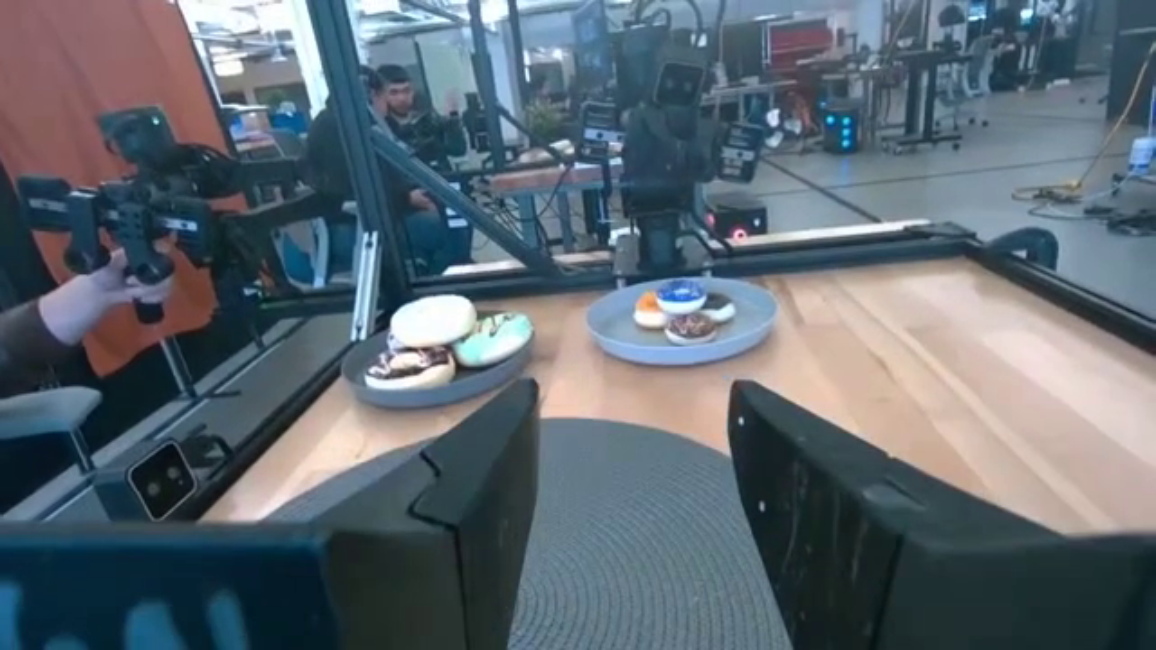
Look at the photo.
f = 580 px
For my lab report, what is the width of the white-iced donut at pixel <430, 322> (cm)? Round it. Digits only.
8
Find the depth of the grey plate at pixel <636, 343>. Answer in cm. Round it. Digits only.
57
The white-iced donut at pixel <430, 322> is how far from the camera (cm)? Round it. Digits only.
57
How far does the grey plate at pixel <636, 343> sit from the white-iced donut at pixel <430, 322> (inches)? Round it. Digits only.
8
